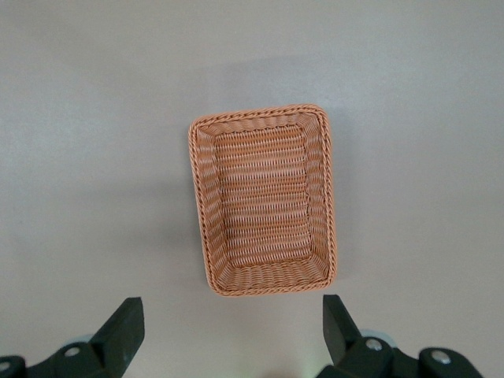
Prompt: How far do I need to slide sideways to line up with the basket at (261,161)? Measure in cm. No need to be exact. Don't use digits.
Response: three centimetres right

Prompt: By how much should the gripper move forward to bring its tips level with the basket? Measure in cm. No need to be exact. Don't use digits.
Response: forty-three centimetres

